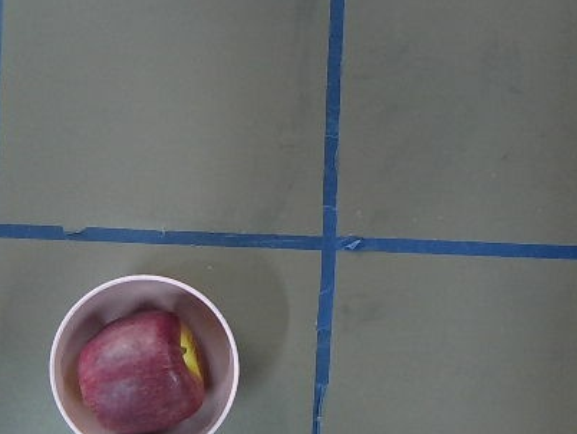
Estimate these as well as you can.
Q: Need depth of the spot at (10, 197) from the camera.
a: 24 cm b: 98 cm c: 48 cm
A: c
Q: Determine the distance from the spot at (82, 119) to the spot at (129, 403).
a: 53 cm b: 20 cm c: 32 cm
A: b
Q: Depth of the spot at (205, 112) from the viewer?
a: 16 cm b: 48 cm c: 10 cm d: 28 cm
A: b
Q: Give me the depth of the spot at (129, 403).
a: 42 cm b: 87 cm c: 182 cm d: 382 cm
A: a
